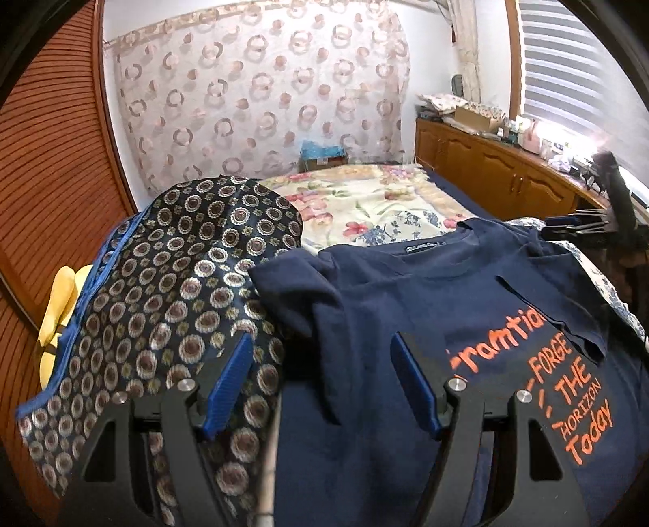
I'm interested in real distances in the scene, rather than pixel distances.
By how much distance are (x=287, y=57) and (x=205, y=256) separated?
6.237 feet

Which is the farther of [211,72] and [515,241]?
[211,72]

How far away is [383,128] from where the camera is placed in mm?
1787

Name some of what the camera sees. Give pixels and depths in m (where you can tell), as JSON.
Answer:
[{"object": "navy T-shirt", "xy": [406, 308], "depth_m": 0.218}, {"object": "yellow plush toy", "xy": [61, 300]}]

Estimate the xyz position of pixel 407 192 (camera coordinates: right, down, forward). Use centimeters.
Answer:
(38.9, -35.3, 107.1)

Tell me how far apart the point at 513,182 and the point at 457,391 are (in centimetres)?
160.2

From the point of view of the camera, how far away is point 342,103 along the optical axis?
1.63m

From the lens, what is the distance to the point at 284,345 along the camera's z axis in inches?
6.00

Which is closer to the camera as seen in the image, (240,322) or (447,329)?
(240,322)

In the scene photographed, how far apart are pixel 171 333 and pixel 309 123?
1936 millimetres

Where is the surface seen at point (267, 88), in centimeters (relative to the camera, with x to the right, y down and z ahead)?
(-40.3, -130.9, 142.6)

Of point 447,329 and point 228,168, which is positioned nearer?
point 447,329

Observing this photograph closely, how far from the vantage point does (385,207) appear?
962 mm

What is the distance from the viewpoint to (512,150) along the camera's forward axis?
1.06m

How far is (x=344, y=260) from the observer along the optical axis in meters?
0.25

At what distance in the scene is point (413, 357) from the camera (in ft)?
0.30

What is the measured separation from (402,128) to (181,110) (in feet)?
5.93

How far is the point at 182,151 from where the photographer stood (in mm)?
1516
